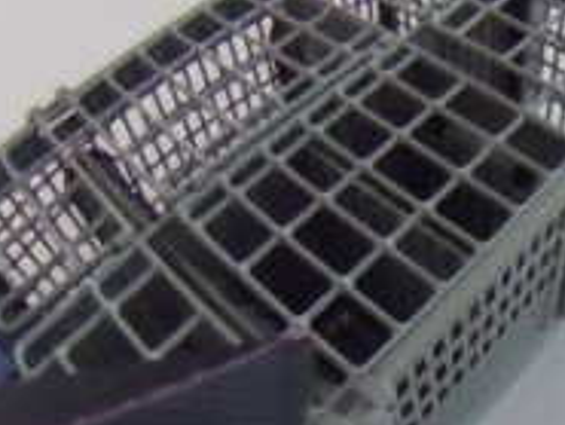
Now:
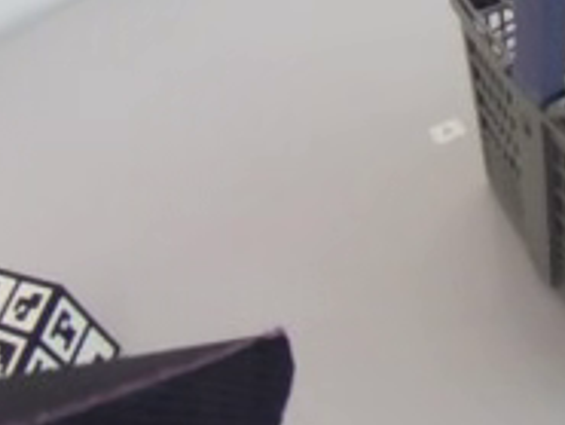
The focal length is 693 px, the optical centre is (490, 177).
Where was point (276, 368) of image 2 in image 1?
on the gripper
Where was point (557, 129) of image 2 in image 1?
hidden
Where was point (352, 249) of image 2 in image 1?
out of view
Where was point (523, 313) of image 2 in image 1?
out of view
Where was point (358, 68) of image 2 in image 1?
out of view
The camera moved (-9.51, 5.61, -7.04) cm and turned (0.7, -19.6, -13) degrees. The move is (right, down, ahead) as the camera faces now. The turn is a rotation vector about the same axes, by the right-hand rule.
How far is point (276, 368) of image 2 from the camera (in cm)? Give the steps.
In image 1: it moves with the camera, so can't triangulate
Estimated depth ≈ 9.6 cm
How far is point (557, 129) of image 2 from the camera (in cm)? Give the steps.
In image 1: hidden, so can't triangulate
Estimated depth ≈ 23.4 cm
